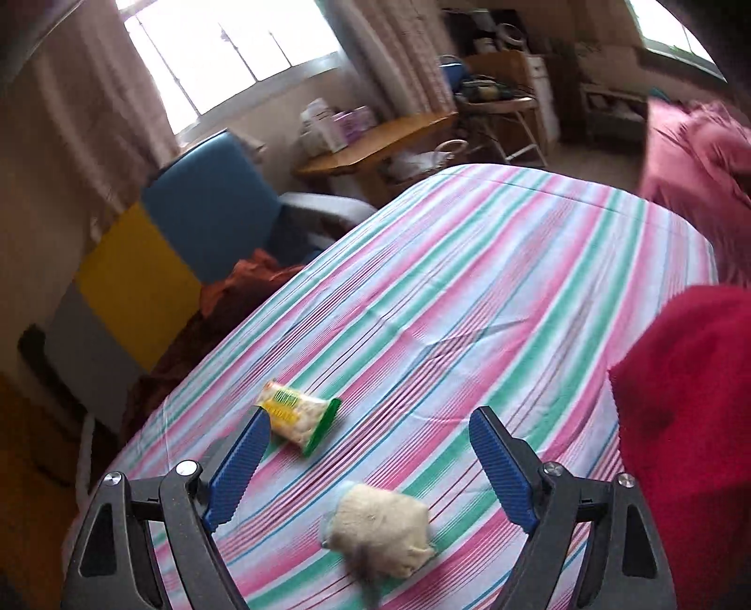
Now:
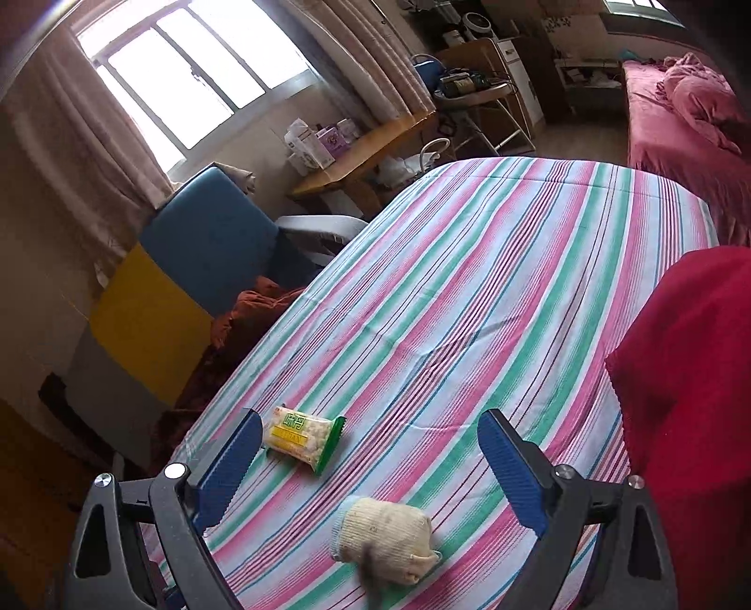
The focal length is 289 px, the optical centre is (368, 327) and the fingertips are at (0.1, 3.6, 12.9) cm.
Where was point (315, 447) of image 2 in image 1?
[307, 427]
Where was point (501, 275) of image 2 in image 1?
[511, 278]
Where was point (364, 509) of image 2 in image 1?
[361, 496]
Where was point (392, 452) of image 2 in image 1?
[389, 439]
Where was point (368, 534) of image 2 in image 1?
[365, 522]
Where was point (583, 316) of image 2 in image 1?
[589, 328]
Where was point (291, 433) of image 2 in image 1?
[282, 411]
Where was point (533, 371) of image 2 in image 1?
[538, 374]
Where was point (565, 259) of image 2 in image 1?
[576, 272]
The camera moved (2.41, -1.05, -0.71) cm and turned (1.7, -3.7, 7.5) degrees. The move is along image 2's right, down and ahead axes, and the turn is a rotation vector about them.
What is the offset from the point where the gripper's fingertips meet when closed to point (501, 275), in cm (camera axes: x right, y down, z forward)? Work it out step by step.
In image 1: (511, 278)
Lens distortion: too large to triangulate
Depth ≈ 28.2 cm
Right of the camera ≈ 14.1 cm
Down from the camera ≈ -5.6 cm
Offset = (right, down, depth) - fingertips = (14.1, -5.6, 28.2) - (0.1, 3.6, 12.9) = (14.0, -9.2, 15.3) cm
Would the fingertips close on that exact spot? no
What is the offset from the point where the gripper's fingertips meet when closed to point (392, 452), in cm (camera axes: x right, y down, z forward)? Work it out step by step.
In image 1: (389, 439)
Lens distortion: small
With the camera's turn undone = (389, 439) rotated by (-1.7, 3.7, -7.5) degrees = (424, 445)
Parallax in x = 424 - 392 = 32 px
Pixels from centre = 424 - 368 = 56 px
Depth = (focal length × move right - pixels from centre × move ahead) / parallax = (289 × 2.41 - 56 × (-0.71)) / 32 = (696.49 - (-39.76)) / 32 = 736.25 / 32 = 23.0 cm
Right of the camera ≈ 2.0 cm
Down from the camera ≈ 10.6 cm
Offset = (right, down, depth) - fingertips = (2.0, 10.6, 23.0) - (0.1, 3.6, 12.9) = (1.9, 7.0, 10.1) cm
Would the fingertips close on that exact spot? no
